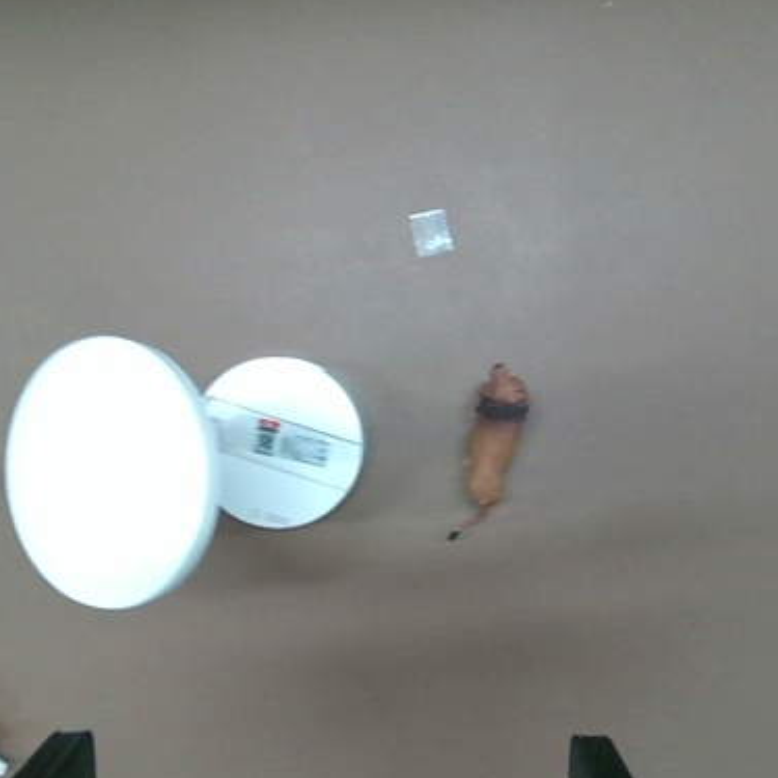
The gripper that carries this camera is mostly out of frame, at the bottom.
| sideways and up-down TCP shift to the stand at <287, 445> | 2.3 in left and 1.2 in up. |
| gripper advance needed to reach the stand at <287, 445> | 15.4 in. |
